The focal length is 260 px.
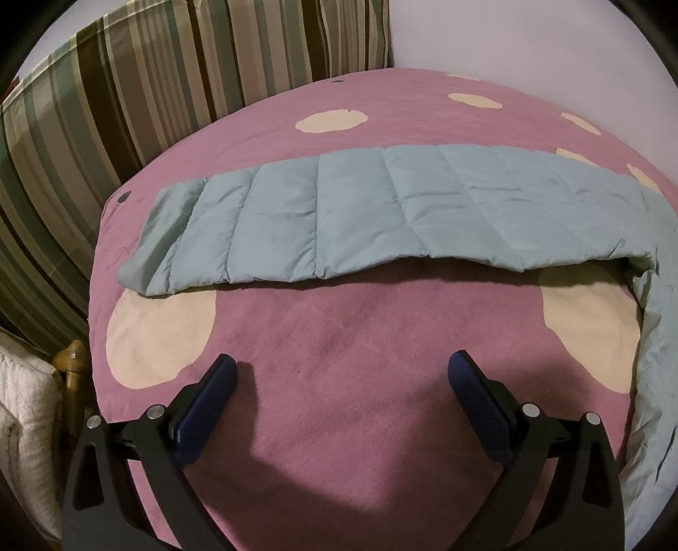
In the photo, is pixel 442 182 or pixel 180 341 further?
pixel 442 182

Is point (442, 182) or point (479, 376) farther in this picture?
point (442, 182)

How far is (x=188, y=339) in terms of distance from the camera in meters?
0.12

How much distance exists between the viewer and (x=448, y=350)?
105mm

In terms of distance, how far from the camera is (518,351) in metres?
0.10

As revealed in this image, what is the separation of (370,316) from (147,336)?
13.3 centimetres

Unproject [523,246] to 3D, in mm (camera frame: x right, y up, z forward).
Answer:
(96, 20, 112)

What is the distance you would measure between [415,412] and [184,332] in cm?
12.3

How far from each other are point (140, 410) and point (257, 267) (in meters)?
0.10

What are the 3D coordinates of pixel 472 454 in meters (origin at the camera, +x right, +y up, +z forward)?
(0.050, -0.064, 0.074)

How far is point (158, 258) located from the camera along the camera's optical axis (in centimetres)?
15.3

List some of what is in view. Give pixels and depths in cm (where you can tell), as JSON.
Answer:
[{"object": "wooden post", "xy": [74, 360]}, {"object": "light blue quilted garment", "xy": [382, 212], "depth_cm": 14.4}]

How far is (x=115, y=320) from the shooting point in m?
0.14

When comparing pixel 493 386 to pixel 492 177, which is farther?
pixel 492 177

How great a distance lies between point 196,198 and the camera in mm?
185

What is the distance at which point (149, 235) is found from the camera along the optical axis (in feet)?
0.53

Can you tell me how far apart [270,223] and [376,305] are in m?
0.08

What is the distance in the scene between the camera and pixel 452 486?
67mm
